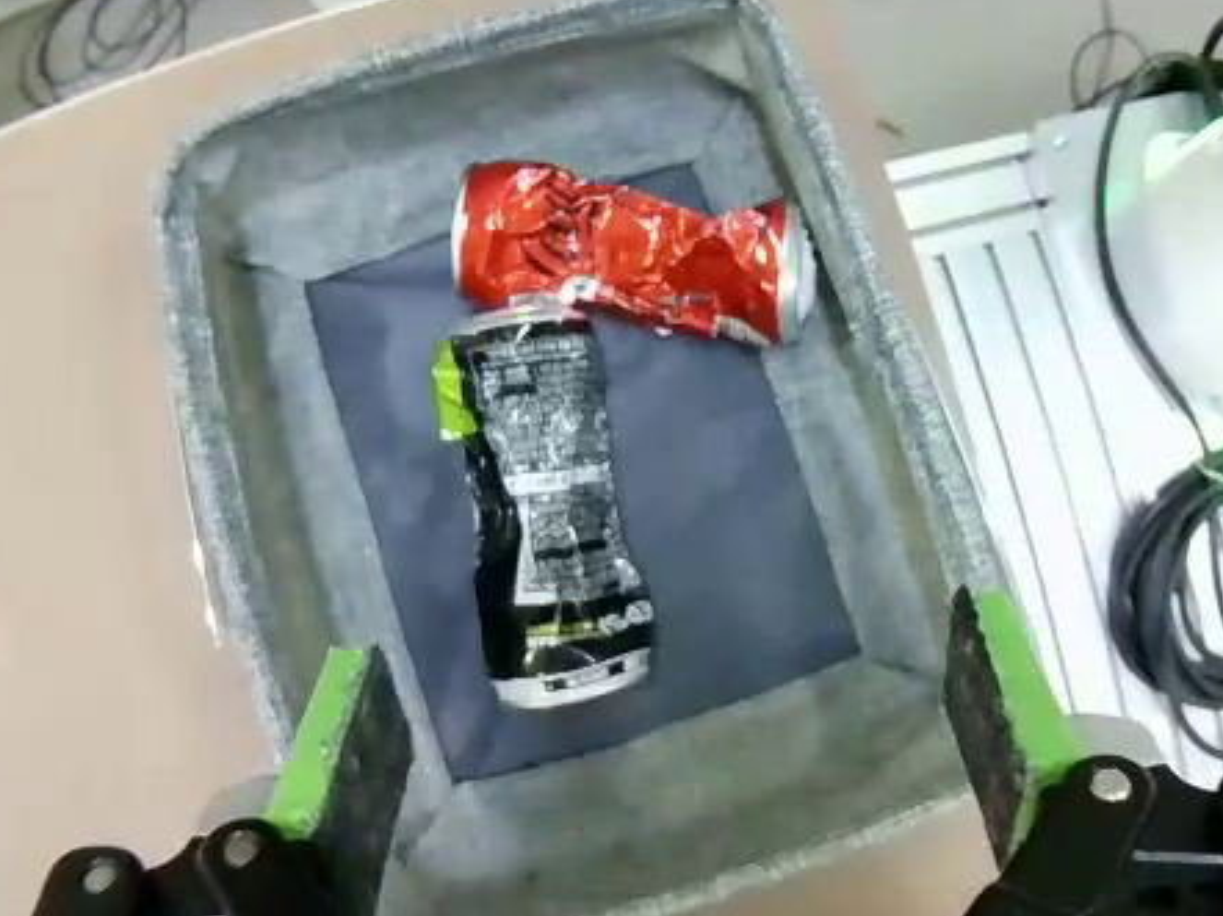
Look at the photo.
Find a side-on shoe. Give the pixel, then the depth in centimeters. I don't see any side-on shoe in this image.
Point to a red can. (629, 247)
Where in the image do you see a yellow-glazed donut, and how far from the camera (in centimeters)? I can't see the yellow-glazed donut here.
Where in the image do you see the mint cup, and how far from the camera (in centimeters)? No mint cup in view, so I can't say.
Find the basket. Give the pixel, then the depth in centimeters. (217, 366), 31.9 cm
